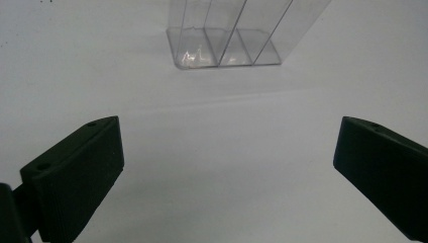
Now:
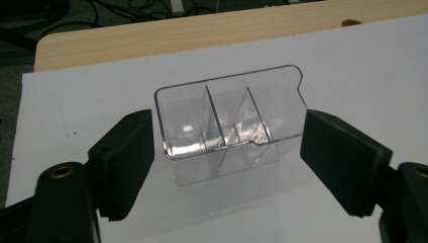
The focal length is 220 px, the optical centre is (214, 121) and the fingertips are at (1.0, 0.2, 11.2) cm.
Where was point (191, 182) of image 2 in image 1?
[191, 66]
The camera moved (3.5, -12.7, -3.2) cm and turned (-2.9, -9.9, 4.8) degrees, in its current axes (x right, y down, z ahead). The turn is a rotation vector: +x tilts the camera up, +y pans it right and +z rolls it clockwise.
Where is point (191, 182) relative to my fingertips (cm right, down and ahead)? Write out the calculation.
Match in image 1: (191, 66)
Lens distortion: small
Corrected for the turn = (191, 66) rotated by (2.9, 9.9, -4.8) degrees = (224, 55)
Parallax in y = 55 − 182 = -127 px
Pixels from centre = 55 − 121 = -66 px
Depth = (focal length × move down − pixels from centre × move ahead) / parallax = (220 × (-12.7) − (-66) × (-3.2)) / (-127) = (-2794 − 211.2) / (-127) = -3005.2 / (-127) = 23.7 cm
Right of the camera = (x − centre x) × depth / focal length = (191 − 214) × 23.7 / 220 = -2.5 cm
Down from the camera = (y − centre y) × depth / focal length = (182 − 121) × 23.7 / 220 = 6.6 cm
From the fingertips = (right, down, depth) − fingertips = (-2.5, 6.6, 23.7) − (1.0, 0.2, 11.2) = (-3.5, 6.4, 12.5) cm
Between the fingers? no
